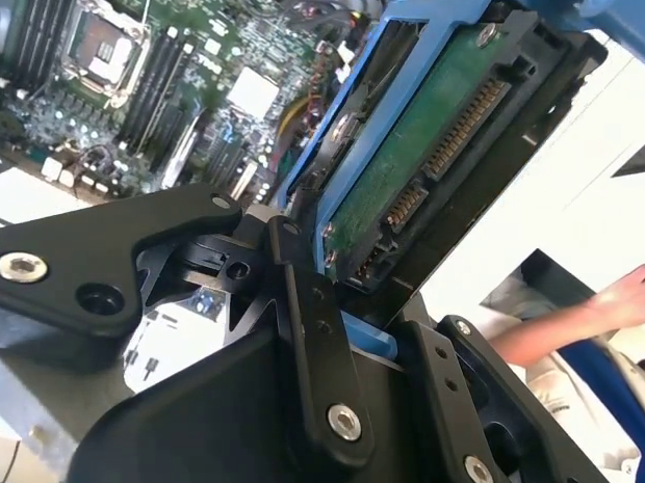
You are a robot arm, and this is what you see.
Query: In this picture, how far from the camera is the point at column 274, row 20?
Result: It's about 44.7 centimeters away.
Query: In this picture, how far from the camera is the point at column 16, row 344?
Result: It's about 6.2 centimeters away.
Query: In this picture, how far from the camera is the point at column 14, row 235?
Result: It's about 6.9 centimeters away.
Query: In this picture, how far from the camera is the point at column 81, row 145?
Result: It's about 50.2 centimeters away.
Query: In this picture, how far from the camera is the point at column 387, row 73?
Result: It's about 14.2 centimeters away.
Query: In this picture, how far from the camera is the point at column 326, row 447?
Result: It's about 6.1 centimeters away.
